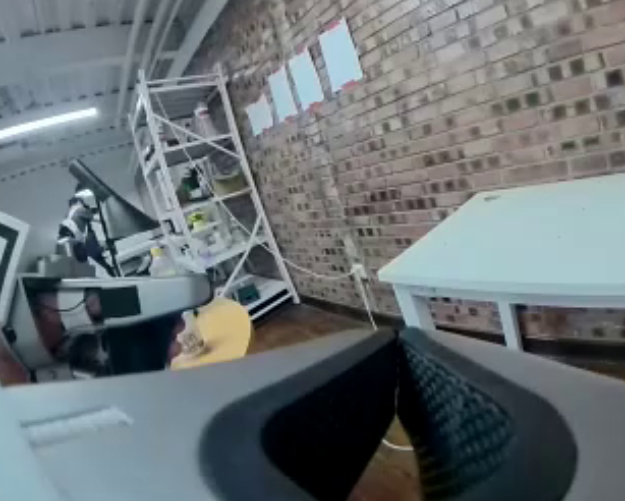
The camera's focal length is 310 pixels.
Prompt: which one closer to camera, point (316, 324) or point (375, 76)?
A: point (375, 76) B: point (316, 324)
Response: A

Prompt: What's the depth to point (528, 379)?
A: 4 cm B: 7 cm
Response: B

Prompt: Point (135, 163) and point (253, 157): which one is nearer to the camera?
A: point (135, 163) B: point (253, 157)
Response: B

Prompt: How much extra depth does point (398, 165) have over point (615, 53)?
A: 82 cm B: 42 cm
Response: A

Prompt: How far would I have to move to get from point (135, 163) to point (528, 379) in a straight line?
A: 520 cm B: 175 cm C: 101 cm D: 302 cm
Response: A

Prompt: Give the 3D distance separating point (253, 157) and point (398, 165).
A: 72 cm B: 139 cm
Response: B

